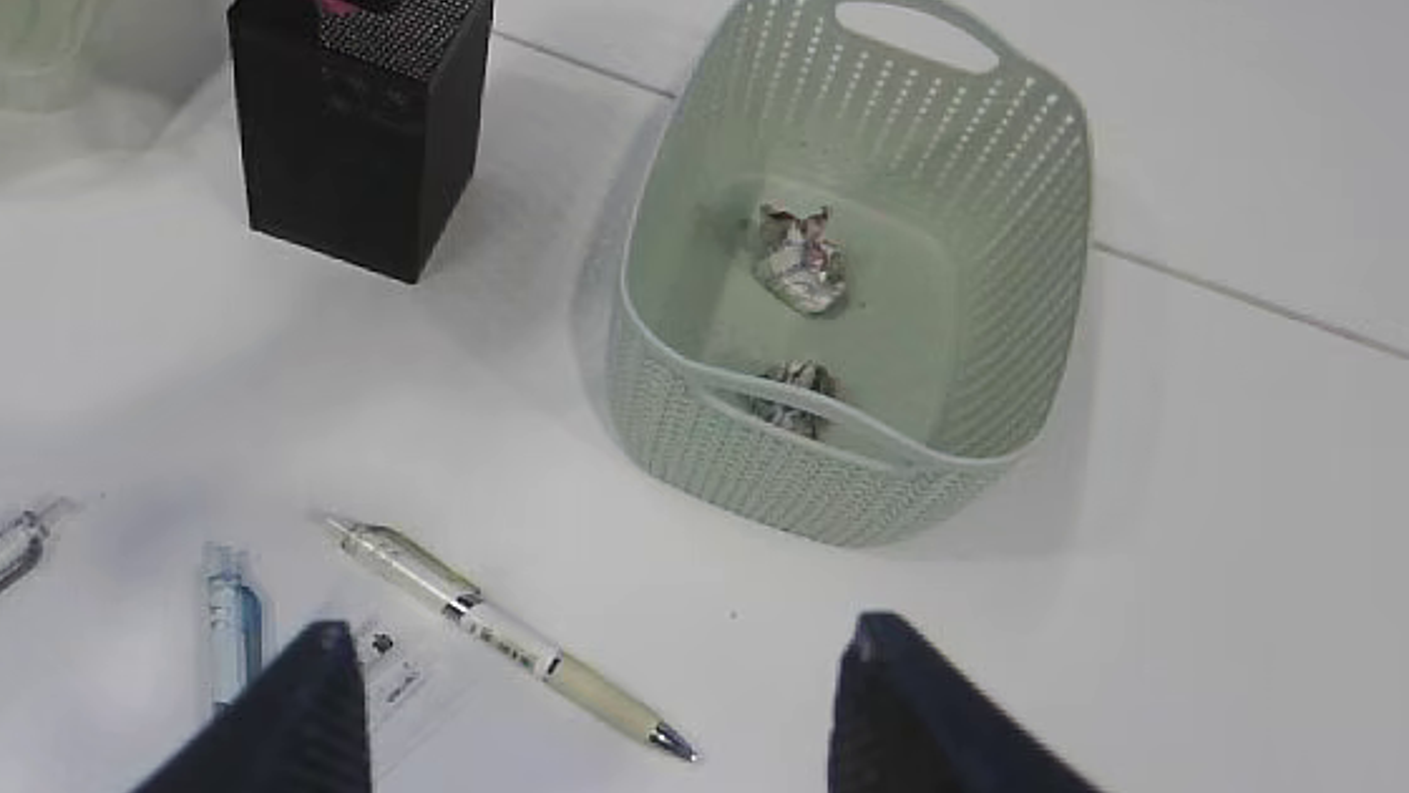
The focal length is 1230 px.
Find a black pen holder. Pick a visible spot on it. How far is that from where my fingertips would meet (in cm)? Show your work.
Where the fingertips would meet: at (594, 651), depth ≈ 12.1 cm
Black pen holder: at (361, 101), depth ≈ 42.4 cm
Ahead = object depth − fingertip depth = 42.4 − 12.1 = 30.3 cm
Right of the fingertips ≈ -8.3 cm
Down from the fingertips ≈ -12.5 cm
Straight-line distance = √(ahead² + right² + down²) = √(30.3² + (-8.3)² + (-12.5)²) = 33.8 cm
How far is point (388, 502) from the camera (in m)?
0.44
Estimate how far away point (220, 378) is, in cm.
45.9
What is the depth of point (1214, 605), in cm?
47.2
